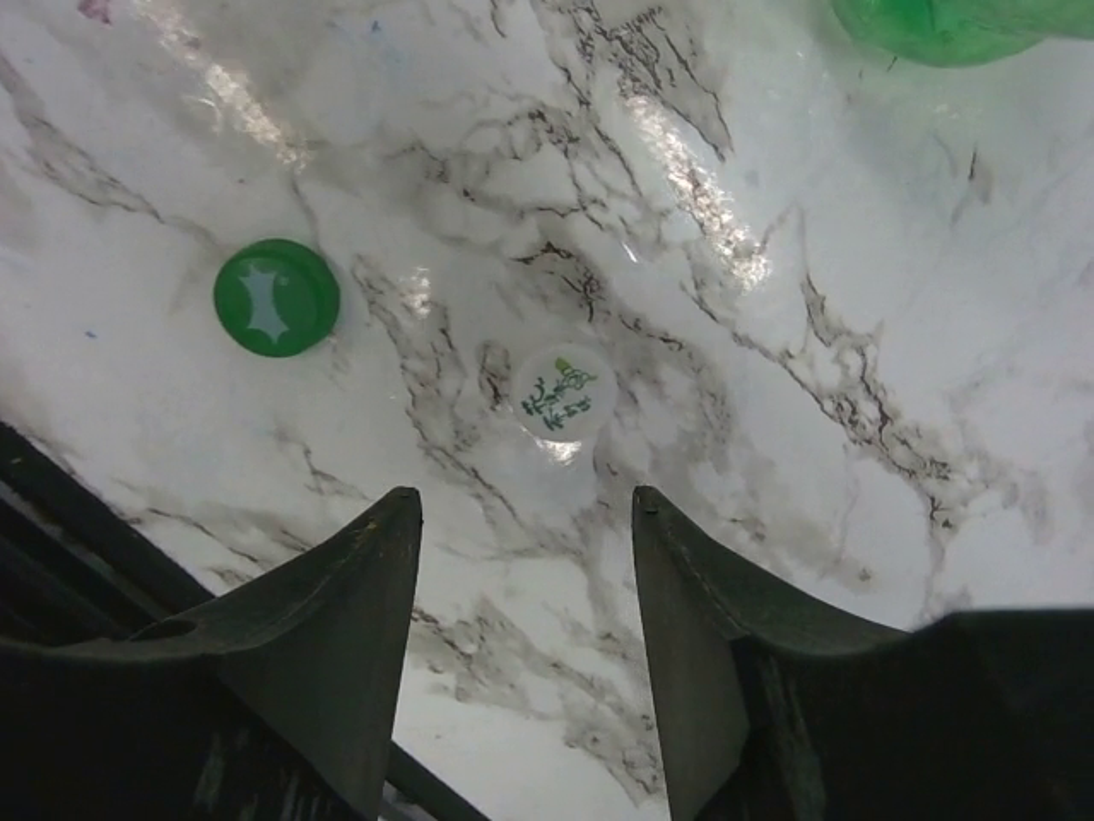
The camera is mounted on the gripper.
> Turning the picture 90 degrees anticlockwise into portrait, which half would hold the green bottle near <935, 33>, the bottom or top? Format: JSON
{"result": "top"}
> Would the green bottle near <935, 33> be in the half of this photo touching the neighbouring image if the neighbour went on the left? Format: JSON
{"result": "no"}
